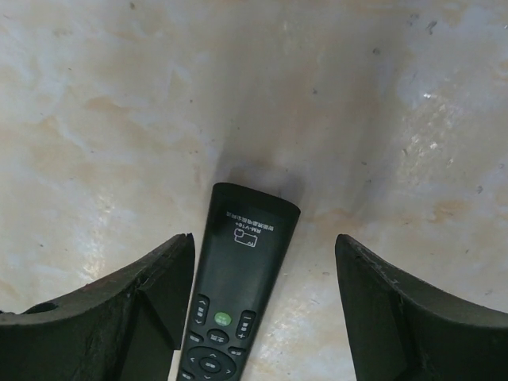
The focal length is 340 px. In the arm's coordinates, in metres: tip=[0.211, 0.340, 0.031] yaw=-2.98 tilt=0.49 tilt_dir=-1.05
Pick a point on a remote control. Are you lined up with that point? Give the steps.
Remote control: pixel (251, 221)
Where the gripper would land: (263, 236)
Gap right in the picture ≈ -0.005 m
Gap up in the picture ≈ 0.007 m
Picture right, in the arm's axes = (cos(yaw), sin(yaw)) = (cos(-2.98), sin(-2.98)) = (-0.987, -0.161)
Picture up, in the arm's axes = (-sin(yaw), cos(yaw)) = (0.161, -0.987)
Move = gap right * picture right + gap up * picture up = -0.005 * (-0.987, -0.161) + 0.007 * (0.161, -0.987) = (0.006, -0.006) m
New position = tip + move = (0.211, 0.340) + (0.006, -0.006) = (0.217, 0.334) m
Length of the move = sqrt(0.006^2 + (-0.006)^2) = 0.008 m
Lined up (within 0.02 m)? 0.008 < 0.02, so yes
